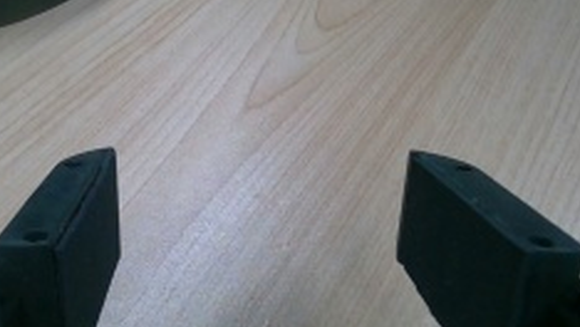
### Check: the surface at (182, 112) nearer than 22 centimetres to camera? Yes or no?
yes

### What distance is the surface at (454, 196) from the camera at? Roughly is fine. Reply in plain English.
The surface at (454, 196) lies at roughly 9 centimetres from the camera.

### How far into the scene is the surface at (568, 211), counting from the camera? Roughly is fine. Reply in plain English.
The surface at (568, 211) has a depth from the camera of 15 centimetres.

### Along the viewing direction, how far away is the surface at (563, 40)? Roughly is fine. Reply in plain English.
The distance from the camera to the surface at (563, 40) is 19 centimetres.

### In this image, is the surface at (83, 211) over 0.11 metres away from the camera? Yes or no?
no

